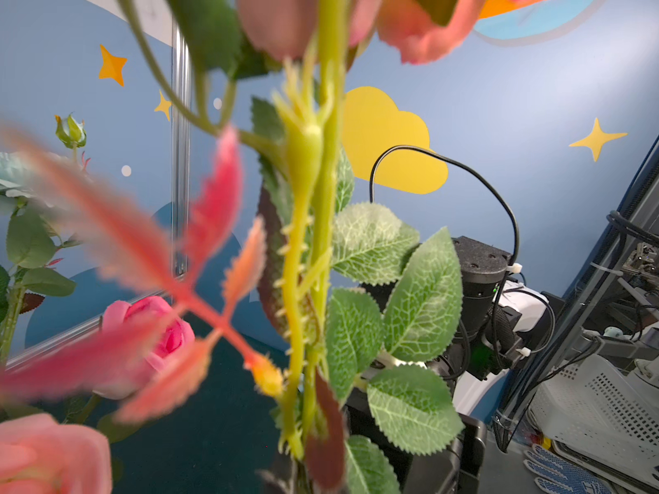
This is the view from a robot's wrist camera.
Work out how far the spot at pixel (x=71, y=478) is from the camera's viewpoint. Roughly is fine.
8 cm
From the spot at pixel (x=592, y=401), how far is the spot at pixel (x=530, y=135)? Roughly is fine.
66 cm
Is the spot at pixel (x=531, y=385) located more distant from the camera compared to the spot at pixel (x=612, y=206)?
Yes
The spot at pixel (x=565, y=72) is how far from the camera? Roughly is fine.
56 cm
Looking at this photo, is the spot at pixel (x=592, y=401) or the spot at pixel (x=550, y=290) farther from where the picture was taken?
The spot at pixel (x=592, y=401)
Give me the range from the camera to the spot at pixel (x=530, y=135). Roughly is fine.
59 cm
Distance between the spot at pixel (x=612, y=206) and the spot at pixel (x=531, y=385) please
Roughly is fine.
40 cm
How much distance lies between the spot at pixel (x=550, y=290) and the spot at pixel (x=565, y=72), point to point? Roughly is fine.
40 cm
